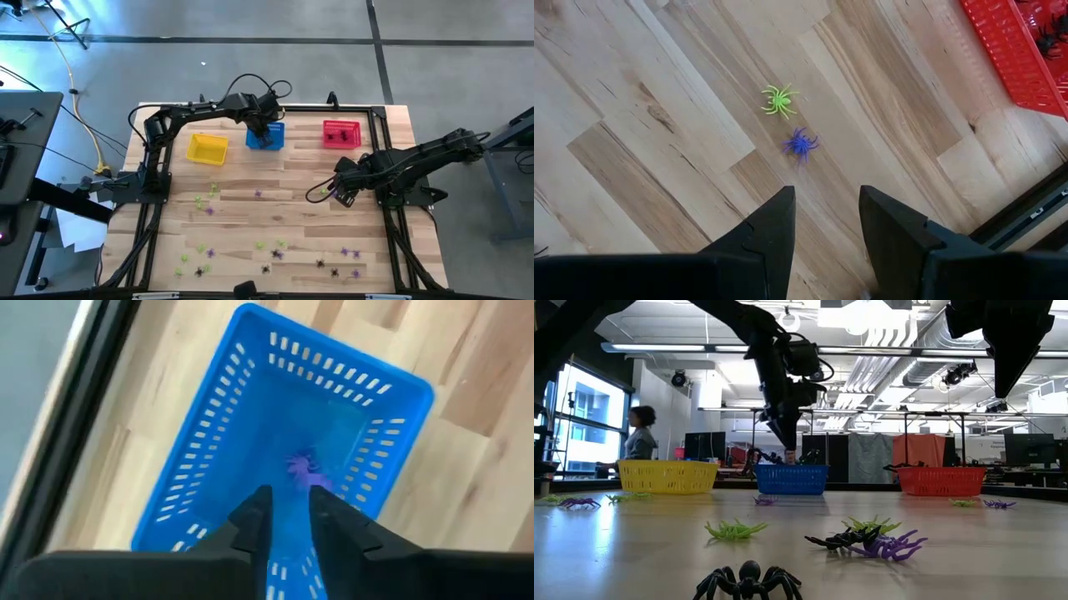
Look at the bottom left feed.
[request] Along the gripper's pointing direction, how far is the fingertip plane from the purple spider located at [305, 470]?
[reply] about 8.5 cm
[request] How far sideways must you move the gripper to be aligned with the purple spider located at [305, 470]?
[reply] right 1.6 cm
